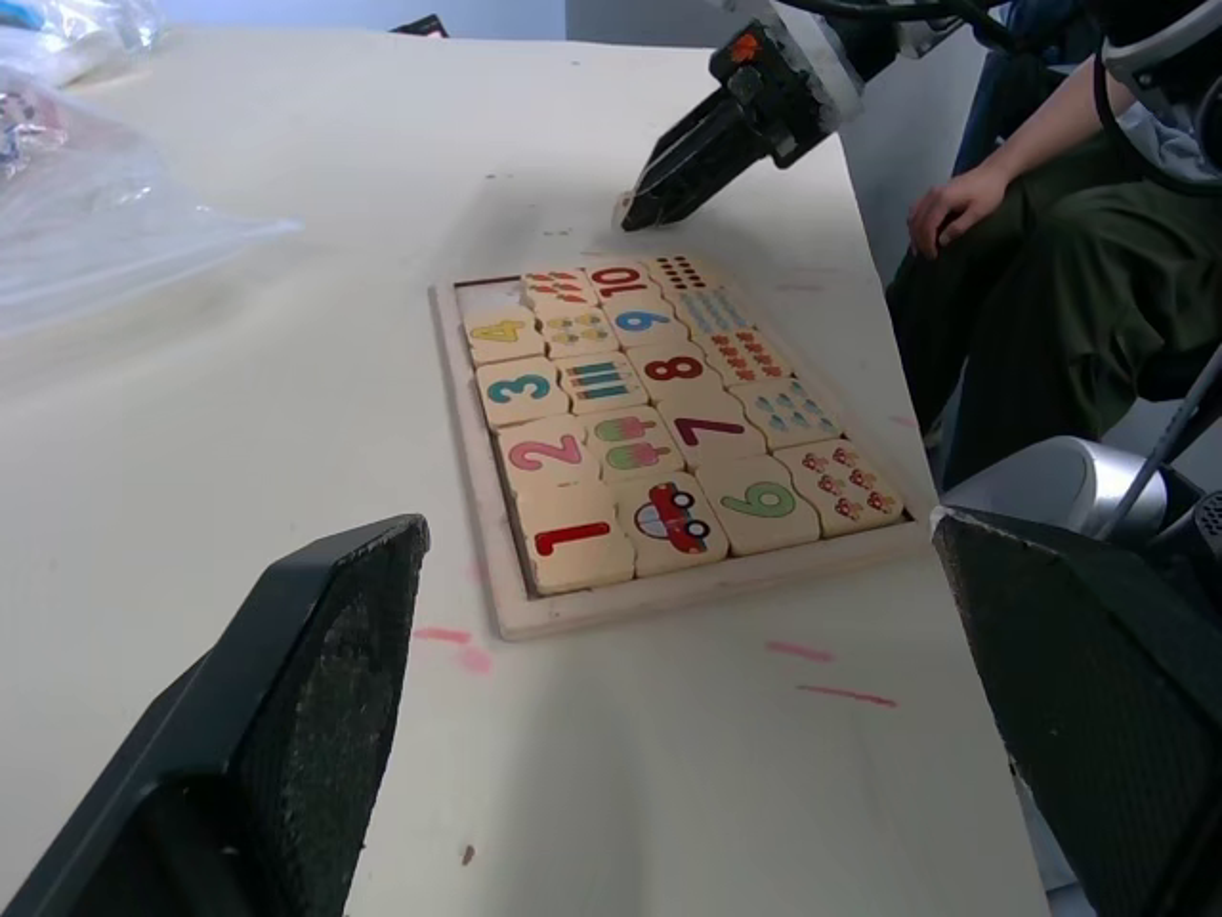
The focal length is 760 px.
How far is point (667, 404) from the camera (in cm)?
26.0
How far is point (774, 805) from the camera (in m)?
0.156
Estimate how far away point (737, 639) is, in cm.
19.0
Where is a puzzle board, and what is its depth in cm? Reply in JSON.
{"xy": [663, 463], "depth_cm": 23.6}
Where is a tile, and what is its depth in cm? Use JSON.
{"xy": [760, 511], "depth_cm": 22.0}
